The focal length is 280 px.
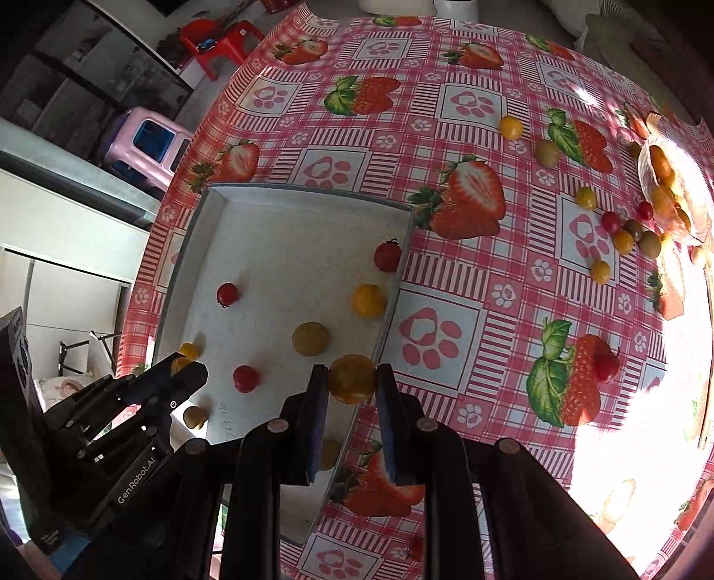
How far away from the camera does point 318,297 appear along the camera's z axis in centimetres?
21.7

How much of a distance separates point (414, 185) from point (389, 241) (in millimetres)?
63

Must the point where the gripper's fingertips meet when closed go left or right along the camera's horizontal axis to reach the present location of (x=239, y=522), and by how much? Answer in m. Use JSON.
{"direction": "left", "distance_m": 0.025}

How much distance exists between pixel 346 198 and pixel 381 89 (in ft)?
0.562

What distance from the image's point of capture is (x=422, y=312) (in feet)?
0.648

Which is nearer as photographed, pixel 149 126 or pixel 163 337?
pixel 163 337

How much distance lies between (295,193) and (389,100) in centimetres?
15.6

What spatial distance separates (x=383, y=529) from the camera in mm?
177

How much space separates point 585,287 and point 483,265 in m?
0.096

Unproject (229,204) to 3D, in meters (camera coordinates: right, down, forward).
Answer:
(-0.130, -0.108, 0.260)

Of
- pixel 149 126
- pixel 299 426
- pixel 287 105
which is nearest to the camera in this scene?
pixel 299 426

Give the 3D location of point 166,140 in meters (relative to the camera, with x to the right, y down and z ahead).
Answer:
(-0.964, -0.857, 1.003)

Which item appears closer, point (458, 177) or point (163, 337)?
point (458, 177)

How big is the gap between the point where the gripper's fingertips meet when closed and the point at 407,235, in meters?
0.100

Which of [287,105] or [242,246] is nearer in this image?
[242,246]

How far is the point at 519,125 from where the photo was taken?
0.173 meters

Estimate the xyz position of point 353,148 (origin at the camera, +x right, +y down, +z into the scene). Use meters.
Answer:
(0.003, -0.150, 0.234)

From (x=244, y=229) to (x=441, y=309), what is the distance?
195 millimetres

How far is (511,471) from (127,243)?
150.6cm

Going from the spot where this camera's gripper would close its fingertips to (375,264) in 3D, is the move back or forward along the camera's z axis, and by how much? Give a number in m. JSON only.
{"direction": "forward", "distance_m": 0.070}

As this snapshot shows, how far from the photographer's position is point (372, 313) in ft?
0.619

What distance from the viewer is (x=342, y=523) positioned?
0.615 ft

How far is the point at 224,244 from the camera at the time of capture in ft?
0.830

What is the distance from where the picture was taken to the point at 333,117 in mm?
248

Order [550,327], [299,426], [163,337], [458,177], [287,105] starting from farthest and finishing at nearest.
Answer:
[287,105], [163,337], [458,177], [550,327], [299,426]

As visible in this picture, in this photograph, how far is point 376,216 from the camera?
204 millimetres

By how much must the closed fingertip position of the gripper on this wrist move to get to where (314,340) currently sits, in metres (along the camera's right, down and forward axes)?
(-0.027, -0.011, 0.063)
